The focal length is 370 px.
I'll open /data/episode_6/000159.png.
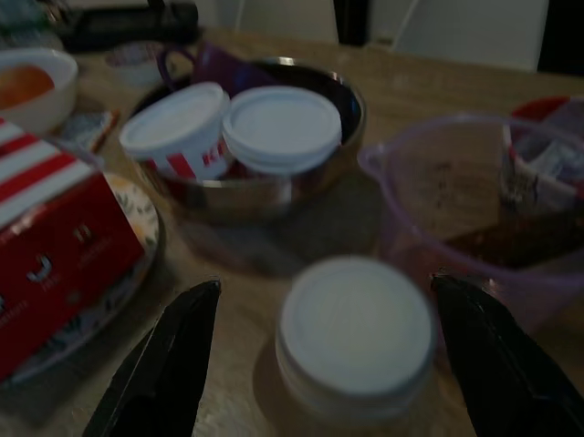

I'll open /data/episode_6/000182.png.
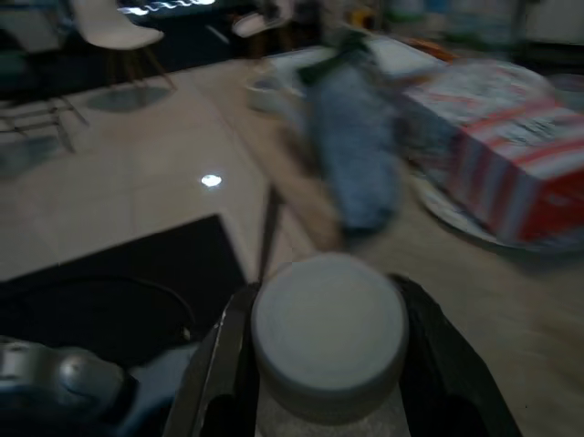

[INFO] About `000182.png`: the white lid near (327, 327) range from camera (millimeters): 77
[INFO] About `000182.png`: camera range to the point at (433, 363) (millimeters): 67
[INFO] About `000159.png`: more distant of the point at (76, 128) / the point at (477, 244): point at (76, 128)
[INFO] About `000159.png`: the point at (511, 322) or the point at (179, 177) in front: point at (511, 322)
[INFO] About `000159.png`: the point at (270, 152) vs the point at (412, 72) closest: point at (270, 152)
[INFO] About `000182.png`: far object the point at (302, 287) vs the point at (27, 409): point at (27, 409)
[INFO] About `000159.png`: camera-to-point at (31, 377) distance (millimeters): 245
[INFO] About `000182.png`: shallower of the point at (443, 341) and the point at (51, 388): point at (443, 341)
